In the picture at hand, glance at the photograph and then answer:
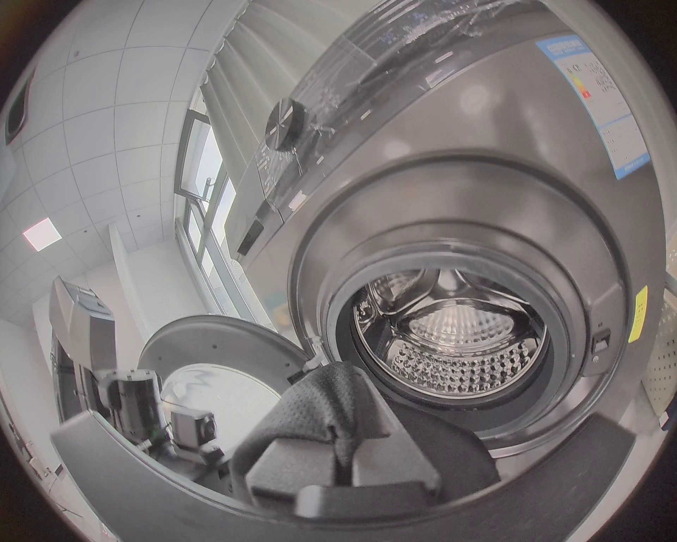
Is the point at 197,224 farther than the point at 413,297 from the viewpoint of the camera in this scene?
Yes

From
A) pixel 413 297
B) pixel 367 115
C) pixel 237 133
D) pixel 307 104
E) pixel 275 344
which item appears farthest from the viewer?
pixel 237 133

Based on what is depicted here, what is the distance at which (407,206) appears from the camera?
0.149m

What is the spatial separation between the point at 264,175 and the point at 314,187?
0.294ft

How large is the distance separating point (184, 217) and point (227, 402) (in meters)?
4.016

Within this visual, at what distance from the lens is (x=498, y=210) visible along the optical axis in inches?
4.20

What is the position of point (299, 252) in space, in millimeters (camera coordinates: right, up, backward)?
(-52, 25, -243)

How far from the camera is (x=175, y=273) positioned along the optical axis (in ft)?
9.177

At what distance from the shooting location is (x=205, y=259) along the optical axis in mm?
2854

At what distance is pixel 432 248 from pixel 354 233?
82 mm

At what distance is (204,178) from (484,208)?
2.906 metres

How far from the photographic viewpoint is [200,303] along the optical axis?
3044 mm

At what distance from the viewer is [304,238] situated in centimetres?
22.6

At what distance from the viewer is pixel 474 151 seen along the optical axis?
97mm

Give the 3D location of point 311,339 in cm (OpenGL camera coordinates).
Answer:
(-5.0, -13.0, -32.8)

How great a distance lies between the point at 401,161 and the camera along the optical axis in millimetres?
129

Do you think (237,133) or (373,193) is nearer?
(373,193)

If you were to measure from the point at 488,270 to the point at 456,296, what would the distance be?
1.166 feet

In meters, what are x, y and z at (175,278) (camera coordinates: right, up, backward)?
(-3.134, -0.161, -2.774)

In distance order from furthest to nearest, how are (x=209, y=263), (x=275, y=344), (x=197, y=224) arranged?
1. (x=209, y=263)
2. (x=197, y=224)
3. (x=275, y=344)

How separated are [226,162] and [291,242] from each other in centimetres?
139.0

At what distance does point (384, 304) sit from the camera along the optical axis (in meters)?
0.576

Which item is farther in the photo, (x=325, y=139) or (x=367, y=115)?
(x=325, y=139)
